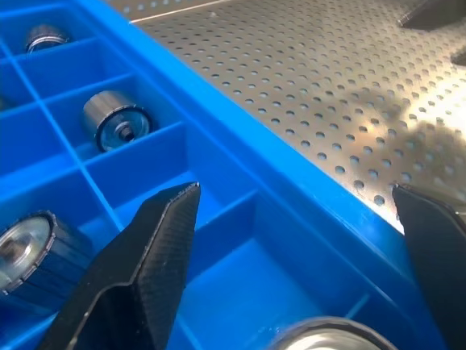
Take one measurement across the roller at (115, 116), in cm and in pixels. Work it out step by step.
Actual size ≈ 2.8 cm
Endpoints: (88, 128), (138, 106)
Size in the image = √((138 − 88)² + (128 − 106)²) = 55 px
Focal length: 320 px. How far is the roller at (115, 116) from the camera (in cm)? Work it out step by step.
Depth = focal length × actual size / size in the image = 320 × 2.8 / 55 = 16.3 cm
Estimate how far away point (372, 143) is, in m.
0.215
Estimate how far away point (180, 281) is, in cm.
8.1
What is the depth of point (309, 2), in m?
0.398
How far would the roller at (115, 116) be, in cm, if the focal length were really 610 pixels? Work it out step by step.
Depth = focal length × actual size / size in the image = 610 × 2.8 / 55 = 31.1 cm
